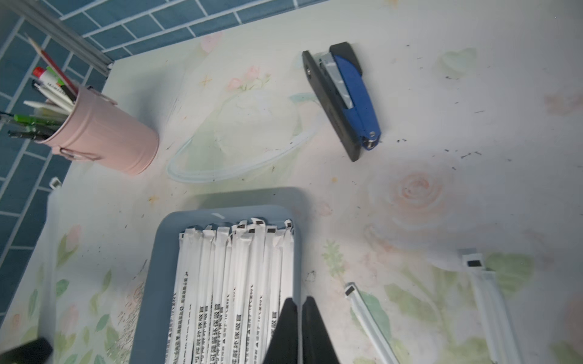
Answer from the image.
Guess how far the point at x=338, y=106 is from the lens. [centimetres] 23.4 cm.
Give the depth of the point at x=108, y=212 relative to the camera. [centimetres] 37.6 cm.
How far are the point at x=516, y=276 and the point at x=108, y=212 from each other in centimetres? 56.9 cm.
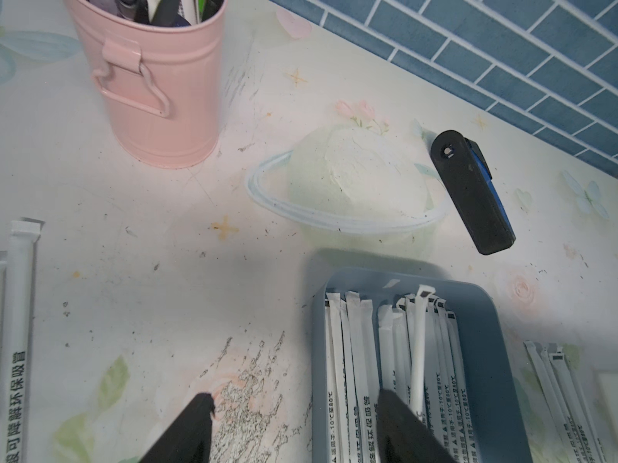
Guess how far the point at x=478, y=198 is from the lens. [centimetres] 34.3 cm.
Give the depth of the point at x=528, y=424 relative to the camera. [centimetres] 28.2 cm.
How far are the point at x=479, y=164 and the point at x=281, y=272 from each other in centimetres? 30.0 cm.
